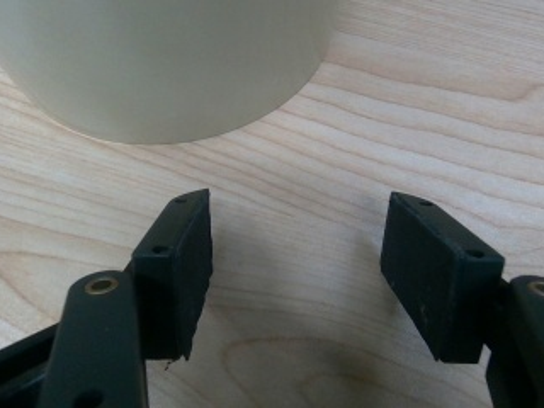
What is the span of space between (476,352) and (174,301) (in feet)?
0.192

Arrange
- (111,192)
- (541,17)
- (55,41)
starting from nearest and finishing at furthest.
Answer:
(55,41), (111,192), (541,17)

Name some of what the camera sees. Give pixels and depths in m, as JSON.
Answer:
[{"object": "cream container", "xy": [148, 58], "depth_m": 0.092}]

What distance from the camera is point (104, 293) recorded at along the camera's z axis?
60mm

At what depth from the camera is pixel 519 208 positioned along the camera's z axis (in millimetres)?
118

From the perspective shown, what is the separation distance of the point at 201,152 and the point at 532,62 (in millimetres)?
134

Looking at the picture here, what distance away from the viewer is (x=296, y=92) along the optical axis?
0.137m

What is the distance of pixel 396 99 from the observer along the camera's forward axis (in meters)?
0.137

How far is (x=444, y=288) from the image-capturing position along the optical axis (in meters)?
0.070

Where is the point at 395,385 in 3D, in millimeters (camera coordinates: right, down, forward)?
(31, 46, 94)

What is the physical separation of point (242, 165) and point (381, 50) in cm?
7.7

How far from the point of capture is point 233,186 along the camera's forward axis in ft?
0.389

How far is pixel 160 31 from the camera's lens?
86mm

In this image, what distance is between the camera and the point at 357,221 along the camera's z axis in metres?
0.114

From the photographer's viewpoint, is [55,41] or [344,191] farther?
[344,191]

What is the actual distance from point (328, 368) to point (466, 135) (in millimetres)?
92

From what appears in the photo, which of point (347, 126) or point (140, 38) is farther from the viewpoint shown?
point (347, 126)

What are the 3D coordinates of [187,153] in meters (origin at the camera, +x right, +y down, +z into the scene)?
(-0.028, -0.017, 0.124)
